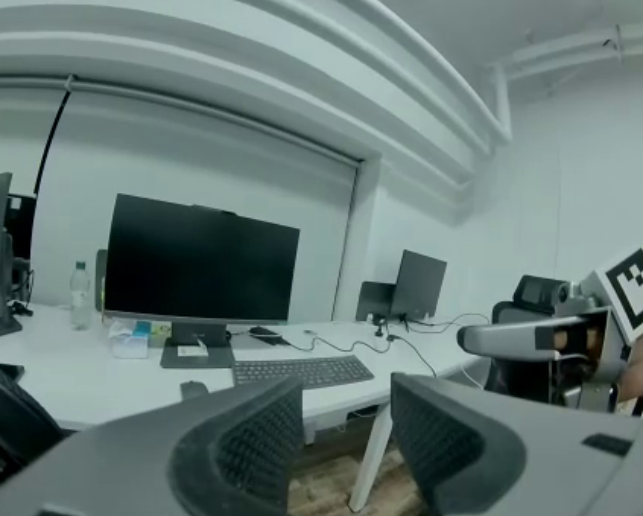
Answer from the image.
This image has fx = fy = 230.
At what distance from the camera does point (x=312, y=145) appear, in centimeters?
Approximately 130.4cm.
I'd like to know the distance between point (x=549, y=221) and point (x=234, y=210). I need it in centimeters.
Approximately 207.5cm.
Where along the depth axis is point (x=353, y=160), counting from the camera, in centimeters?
Approximately 144.8cm.
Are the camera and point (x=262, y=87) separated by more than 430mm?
Yes.
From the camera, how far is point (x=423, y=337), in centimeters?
Approximately 117.2cm.
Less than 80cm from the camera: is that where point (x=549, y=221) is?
No.
